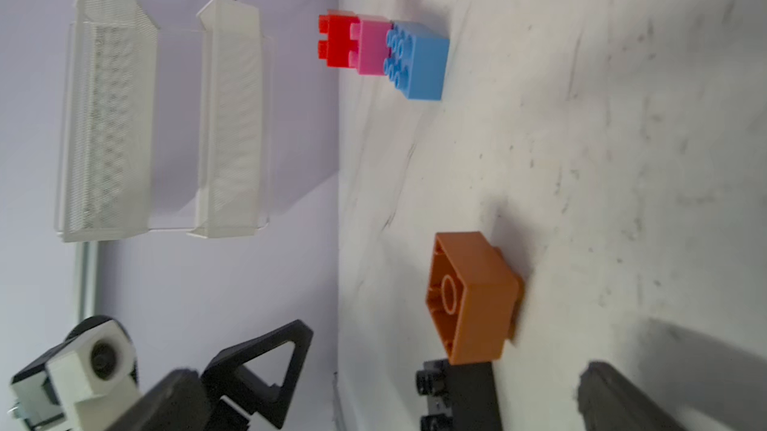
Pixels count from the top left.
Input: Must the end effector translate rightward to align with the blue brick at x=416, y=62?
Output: Yes.
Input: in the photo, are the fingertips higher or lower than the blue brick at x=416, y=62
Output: Lower.
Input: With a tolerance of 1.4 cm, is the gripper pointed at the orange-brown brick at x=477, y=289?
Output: No.
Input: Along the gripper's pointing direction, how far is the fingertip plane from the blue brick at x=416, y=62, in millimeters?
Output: 149 mm.
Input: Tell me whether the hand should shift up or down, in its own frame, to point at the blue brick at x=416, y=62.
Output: Up.
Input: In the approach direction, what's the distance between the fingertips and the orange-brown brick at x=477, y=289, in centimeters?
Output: 4.2 cm.
